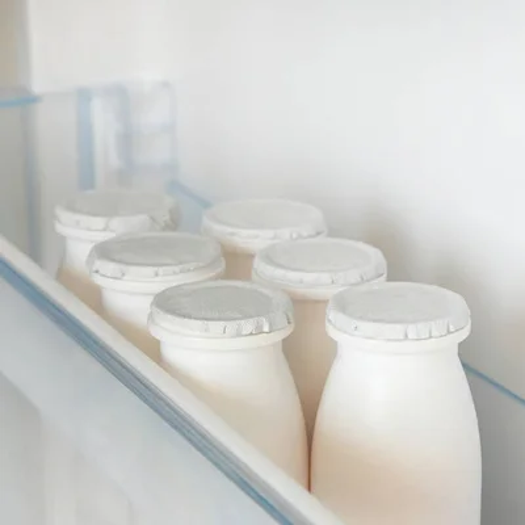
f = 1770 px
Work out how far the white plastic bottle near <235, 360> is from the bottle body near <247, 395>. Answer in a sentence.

A straight line from the white plastic bottle near <235, 360> to the bottle body near <247, 395> would be 1.1 cm long.

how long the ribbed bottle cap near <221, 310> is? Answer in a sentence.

The physical length of the ribbed bottle cap near <221, 310> comes to roughly 4.0 cm.

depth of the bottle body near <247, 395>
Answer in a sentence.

From the viewpoint of this photo, the bottle body near <247, 395> is 49.7 cm away.

